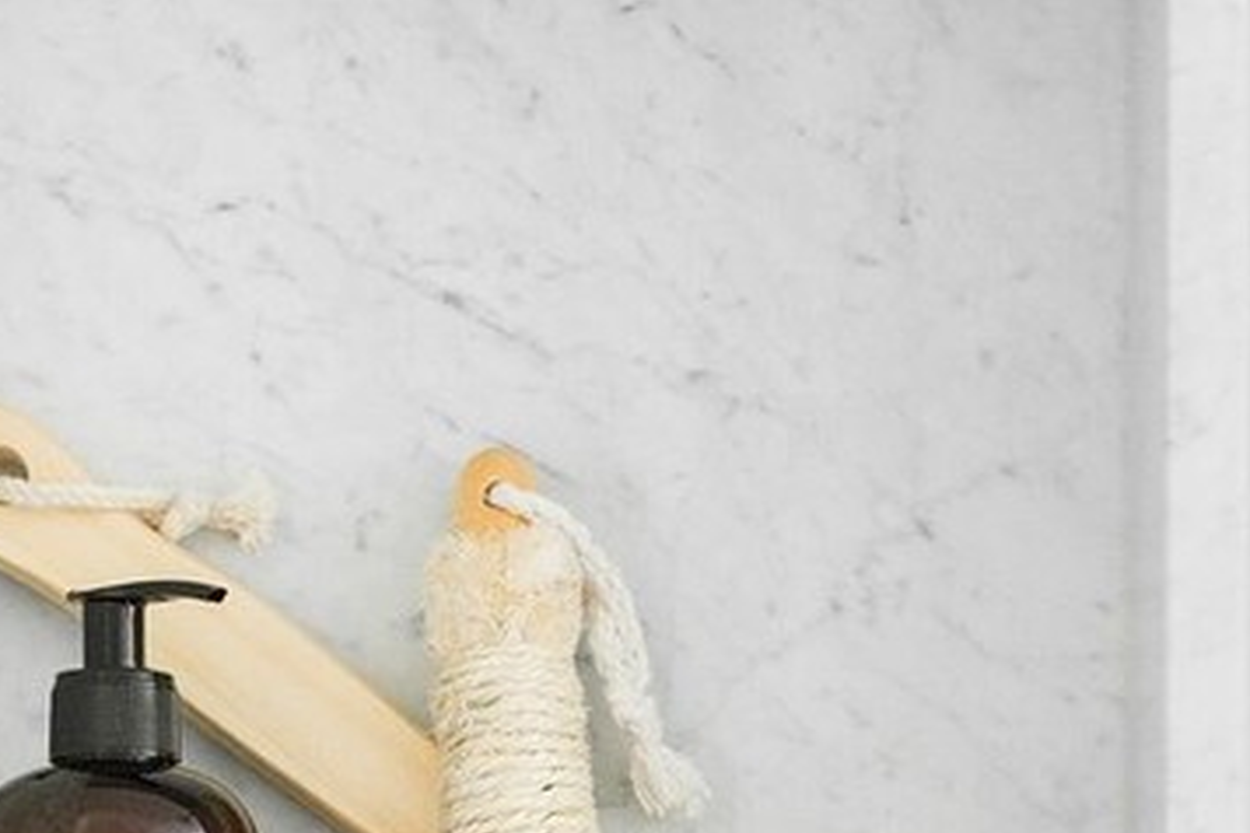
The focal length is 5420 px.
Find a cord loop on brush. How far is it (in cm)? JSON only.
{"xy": [617, 659], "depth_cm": 131.4}
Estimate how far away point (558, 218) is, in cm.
133.9
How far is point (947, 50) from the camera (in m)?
1.339
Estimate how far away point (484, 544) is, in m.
1.301
